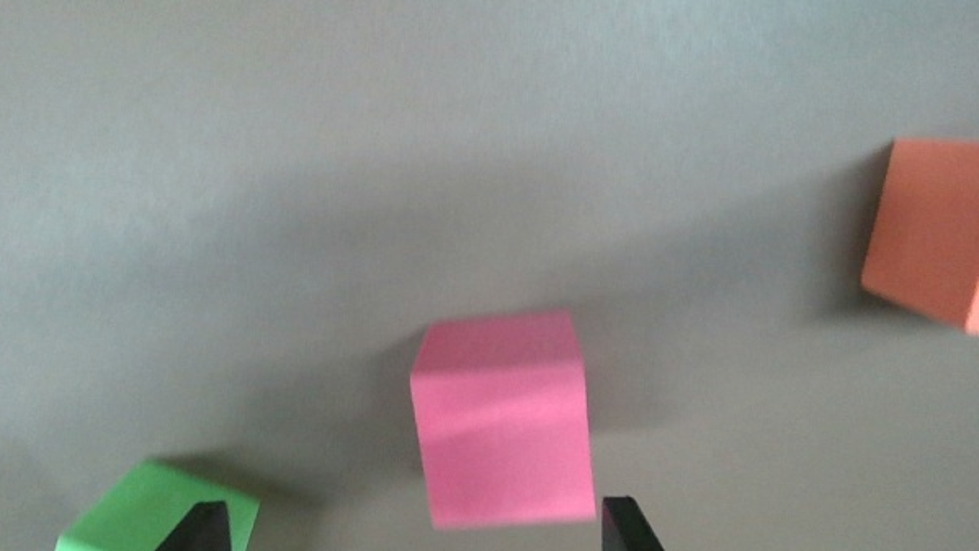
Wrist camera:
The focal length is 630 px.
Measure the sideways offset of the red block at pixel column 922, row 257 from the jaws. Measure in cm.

17.2 cm right

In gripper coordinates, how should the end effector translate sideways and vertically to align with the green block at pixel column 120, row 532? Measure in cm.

12.7 cm left; 5.4 cm down

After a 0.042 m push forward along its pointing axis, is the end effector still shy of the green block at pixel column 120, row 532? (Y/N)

Y

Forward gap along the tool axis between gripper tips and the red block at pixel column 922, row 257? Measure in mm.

59 mm

